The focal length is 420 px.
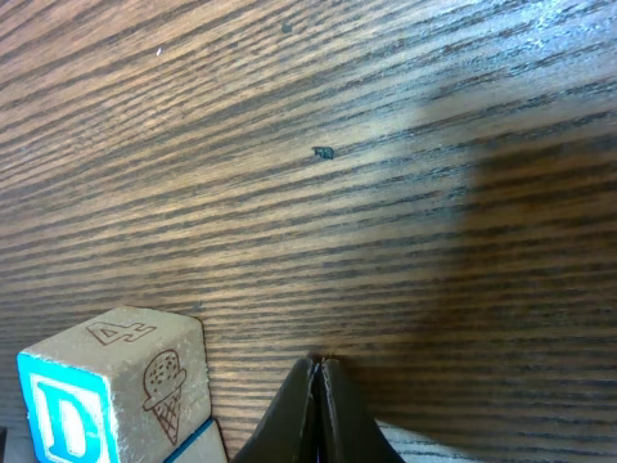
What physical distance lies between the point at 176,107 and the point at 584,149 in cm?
8.6

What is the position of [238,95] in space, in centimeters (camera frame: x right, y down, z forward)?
(-1.6, -3.0, 9.3)

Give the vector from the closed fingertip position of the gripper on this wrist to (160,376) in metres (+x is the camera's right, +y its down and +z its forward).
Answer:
(-0.036, -0.001, 0.003)

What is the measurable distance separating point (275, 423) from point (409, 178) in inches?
1.97

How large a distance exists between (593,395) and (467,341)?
0.077ft

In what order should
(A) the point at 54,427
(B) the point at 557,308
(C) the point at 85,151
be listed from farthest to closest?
(C) the point at 85,151 → (A) the point at 54,427 → (B) the point at 557,308

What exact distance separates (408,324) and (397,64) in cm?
5.2

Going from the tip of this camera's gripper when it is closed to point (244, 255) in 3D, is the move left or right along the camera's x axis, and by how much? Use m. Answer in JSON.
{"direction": "left", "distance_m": 0.017}

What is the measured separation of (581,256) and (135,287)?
109mm

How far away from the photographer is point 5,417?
0.544 ft

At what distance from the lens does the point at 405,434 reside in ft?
0.304

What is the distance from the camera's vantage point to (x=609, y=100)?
6.5cm

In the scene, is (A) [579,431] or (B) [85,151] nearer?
(A) [579,431]

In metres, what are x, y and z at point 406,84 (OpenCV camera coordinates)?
(0.019, -0.028, 0.078)

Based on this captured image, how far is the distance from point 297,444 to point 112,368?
0.161ft

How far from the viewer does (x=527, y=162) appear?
72mm

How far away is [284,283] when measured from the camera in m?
0.098

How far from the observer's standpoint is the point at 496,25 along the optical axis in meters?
0.070

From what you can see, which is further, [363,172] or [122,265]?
[122,265]

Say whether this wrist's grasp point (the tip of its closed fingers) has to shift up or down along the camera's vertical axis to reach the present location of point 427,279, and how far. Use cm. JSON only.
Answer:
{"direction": "up", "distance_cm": 2.5}

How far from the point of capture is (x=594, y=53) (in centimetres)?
6.5

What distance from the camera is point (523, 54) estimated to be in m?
0.069

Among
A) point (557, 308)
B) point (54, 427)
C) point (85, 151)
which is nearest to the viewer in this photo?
point (557, 308)

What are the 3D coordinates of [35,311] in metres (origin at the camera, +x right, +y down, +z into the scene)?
(-0.093, 0.027, 0.143)

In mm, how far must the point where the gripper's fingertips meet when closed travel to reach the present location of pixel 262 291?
25

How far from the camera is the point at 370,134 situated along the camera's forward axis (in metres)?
0.082

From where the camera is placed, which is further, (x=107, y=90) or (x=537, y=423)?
(x=107, y=90)
